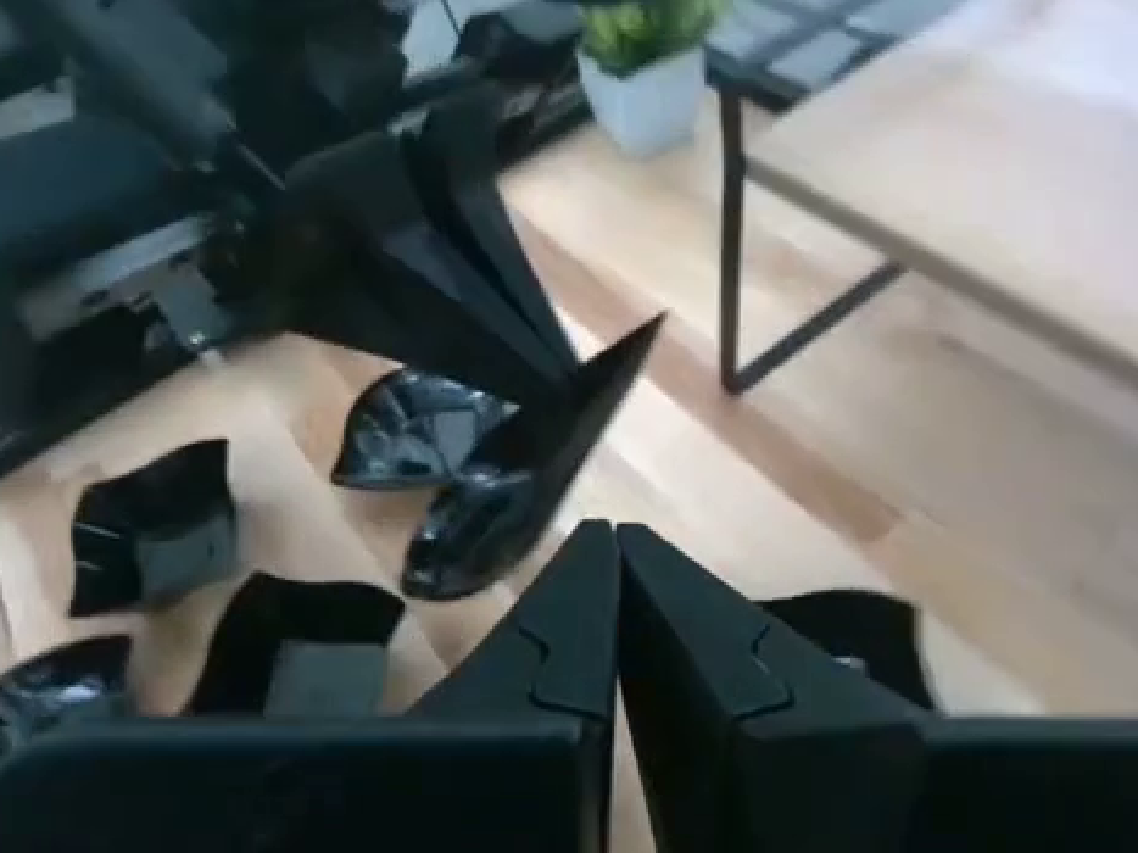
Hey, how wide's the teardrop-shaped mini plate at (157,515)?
Approximately 0.082 m

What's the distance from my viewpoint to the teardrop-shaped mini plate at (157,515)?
Approximately 0.418 m

